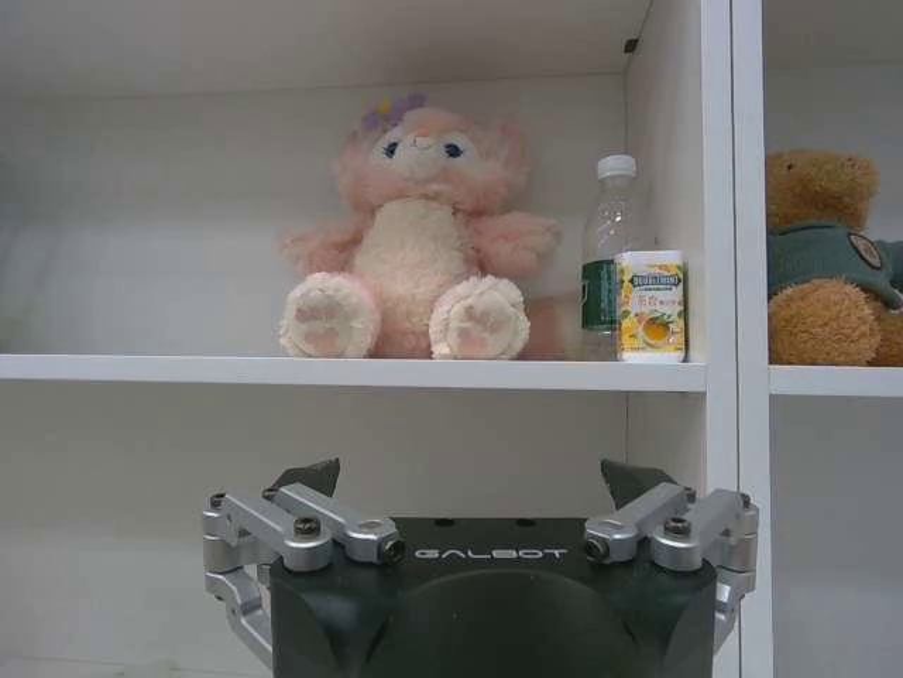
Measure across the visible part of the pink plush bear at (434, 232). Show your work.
Real span: about 21.8 cm
Edges: (313, 231), (557, 234)
Span in pixels = sqrt((557 - 313)^2 + (234 - 231)^2) = 244 px
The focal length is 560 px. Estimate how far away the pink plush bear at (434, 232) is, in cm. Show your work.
Distance from the camera = focal length * real span / span in pixels = 560 * 21.8 / 244 = 50.0 cm
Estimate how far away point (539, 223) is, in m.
0.484
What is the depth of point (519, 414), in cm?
59.6
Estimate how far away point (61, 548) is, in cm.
64.3
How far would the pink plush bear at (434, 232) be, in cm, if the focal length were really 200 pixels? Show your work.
Distance from the camera = focal length * real span / span in pixels = 200 * 21.8 / 244 = 17.9 cm
